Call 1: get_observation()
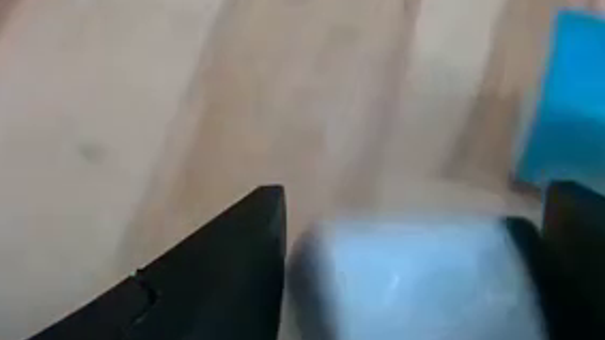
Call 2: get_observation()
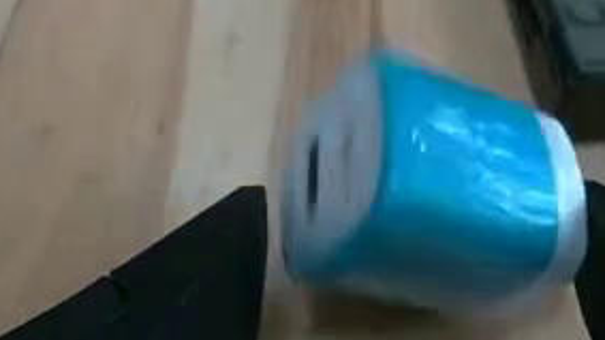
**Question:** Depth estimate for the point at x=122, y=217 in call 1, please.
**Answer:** 5.2 in

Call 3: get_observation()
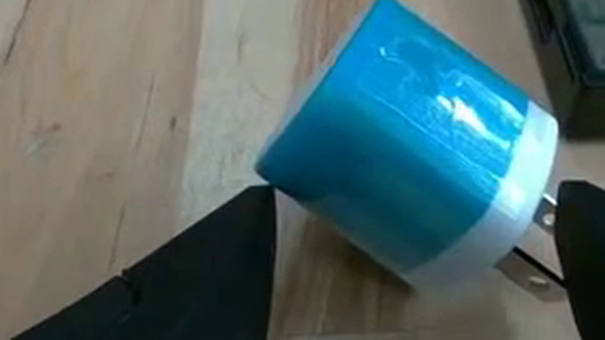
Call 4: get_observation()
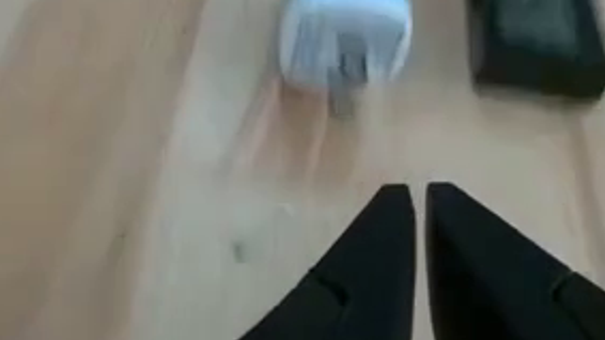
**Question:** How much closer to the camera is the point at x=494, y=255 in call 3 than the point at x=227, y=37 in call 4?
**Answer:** 3.5 in

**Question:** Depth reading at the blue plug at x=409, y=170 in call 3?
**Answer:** 3.6 in

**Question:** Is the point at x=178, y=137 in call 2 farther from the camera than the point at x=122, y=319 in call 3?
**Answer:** yes

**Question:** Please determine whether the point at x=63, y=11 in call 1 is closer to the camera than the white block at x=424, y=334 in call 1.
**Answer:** no

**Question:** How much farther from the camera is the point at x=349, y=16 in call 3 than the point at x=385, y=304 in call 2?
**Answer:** 1.6 in

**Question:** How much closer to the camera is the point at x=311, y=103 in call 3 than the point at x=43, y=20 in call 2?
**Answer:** 2.7 in

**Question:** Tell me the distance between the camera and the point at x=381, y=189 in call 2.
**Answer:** 3.3 in

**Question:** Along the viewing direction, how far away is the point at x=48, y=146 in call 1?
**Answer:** 5.5 in

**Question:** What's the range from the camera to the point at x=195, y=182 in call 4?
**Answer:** 6.2 in

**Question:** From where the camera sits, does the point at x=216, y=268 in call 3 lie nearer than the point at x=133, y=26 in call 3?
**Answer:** yes

